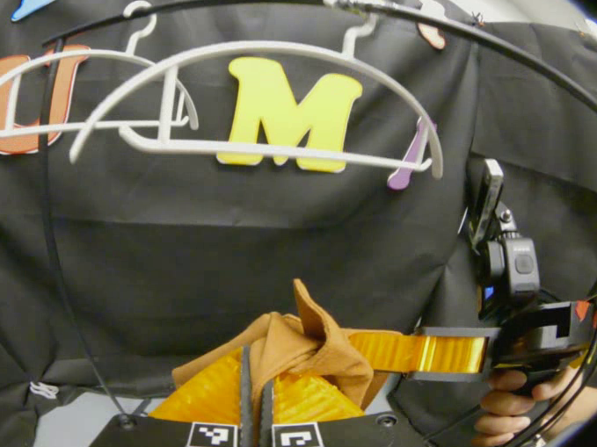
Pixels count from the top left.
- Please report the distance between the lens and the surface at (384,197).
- 31.1in
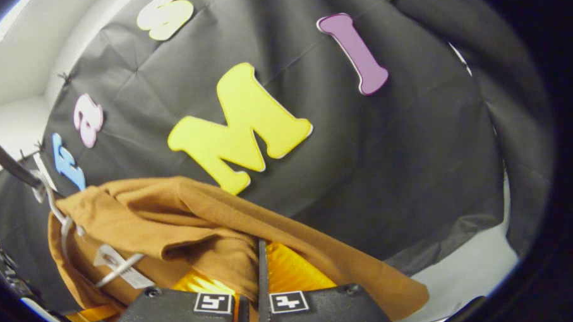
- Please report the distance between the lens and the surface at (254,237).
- 5.3in
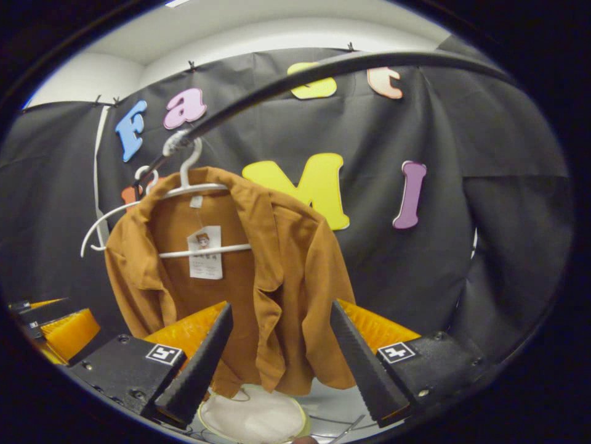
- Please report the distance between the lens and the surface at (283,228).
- 10.3in
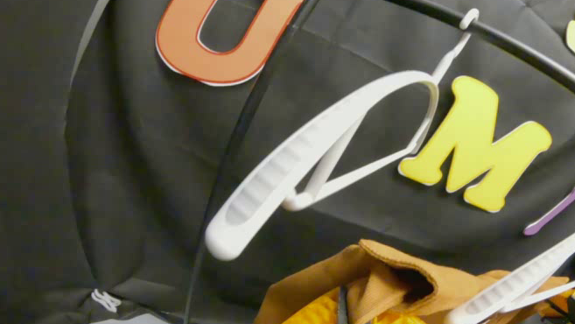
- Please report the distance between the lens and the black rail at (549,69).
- 5.2in
